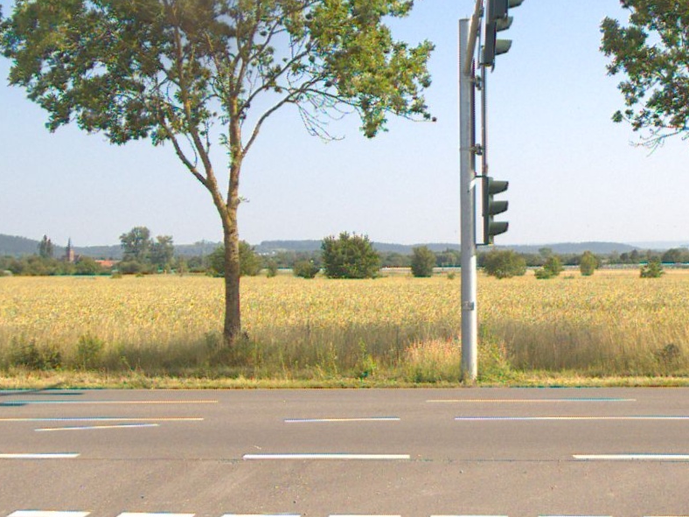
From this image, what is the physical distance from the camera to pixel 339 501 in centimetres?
994

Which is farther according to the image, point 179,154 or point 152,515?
point 179,154

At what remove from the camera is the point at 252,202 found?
33823 mm

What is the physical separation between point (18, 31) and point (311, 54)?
6383 millimetres

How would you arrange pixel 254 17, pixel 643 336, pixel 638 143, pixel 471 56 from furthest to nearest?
pixel 643 336 → pixel 638 143 → pixel 254 17 → pixel 471 56

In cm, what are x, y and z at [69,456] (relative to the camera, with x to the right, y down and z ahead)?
(-247, 170, 1295)

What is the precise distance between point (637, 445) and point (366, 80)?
2125 cm

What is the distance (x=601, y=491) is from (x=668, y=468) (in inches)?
62.3

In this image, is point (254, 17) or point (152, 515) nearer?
point (152, 515)

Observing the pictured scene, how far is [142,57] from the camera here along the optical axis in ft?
108

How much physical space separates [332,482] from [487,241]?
47.1ft

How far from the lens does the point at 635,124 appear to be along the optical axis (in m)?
35.1

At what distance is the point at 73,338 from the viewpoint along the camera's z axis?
128 feet

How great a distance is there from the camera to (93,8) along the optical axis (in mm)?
34063

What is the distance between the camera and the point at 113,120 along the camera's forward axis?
118ft

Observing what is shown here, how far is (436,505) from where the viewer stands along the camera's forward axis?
32.0 feet

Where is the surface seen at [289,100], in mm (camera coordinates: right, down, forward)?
(-1297, -3621, 34125)

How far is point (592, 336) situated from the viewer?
1388 inches

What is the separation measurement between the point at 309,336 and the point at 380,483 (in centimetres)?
2448

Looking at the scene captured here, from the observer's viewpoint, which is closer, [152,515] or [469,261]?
[152,515]

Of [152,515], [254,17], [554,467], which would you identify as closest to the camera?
[152,515]

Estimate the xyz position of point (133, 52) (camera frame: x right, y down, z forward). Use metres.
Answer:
(-4.79, -4.48, 32.69)

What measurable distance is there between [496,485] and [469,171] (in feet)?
47.9
